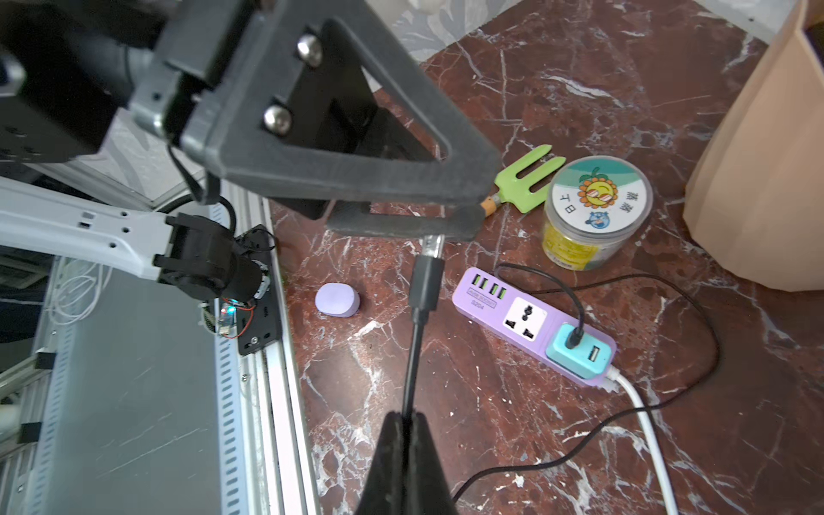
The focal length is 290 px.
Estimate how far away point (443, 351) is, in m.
0.349
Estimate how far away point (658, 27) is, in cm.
40.9
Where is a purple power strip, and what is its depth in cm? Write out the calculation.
Position in the image: (479, 299)
Edges: (520, 348), (546, 304)
Size in the image = sqrt((546 - 520)^2 + (348 - 304)^2) = 51 px
True size: about 5.2 cm
Distance from the camera = focal length * true size / size in the image = 290 * 5.2 / 51 = 29.6 cm
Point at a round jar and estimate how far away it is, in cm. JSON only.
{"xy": [599, 201], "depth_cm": 26.7}
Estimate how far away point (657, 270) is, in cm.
31.0
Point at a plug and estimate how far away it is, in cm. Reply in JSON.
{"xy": [588, 358], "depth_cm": 23.8}
